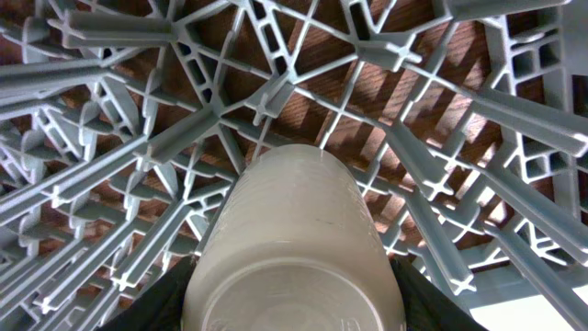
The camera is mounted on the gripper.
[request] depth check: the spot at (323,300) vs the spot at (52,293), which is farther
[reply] spot at (52,293)
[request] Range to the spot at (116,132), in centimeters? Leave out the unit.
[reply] 20.0
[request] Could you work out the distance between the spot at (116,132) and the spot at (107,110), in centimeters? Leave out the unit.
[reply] 1.5
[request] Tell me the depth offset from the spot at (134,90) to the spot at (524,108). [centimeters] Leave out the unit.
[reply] -4.5
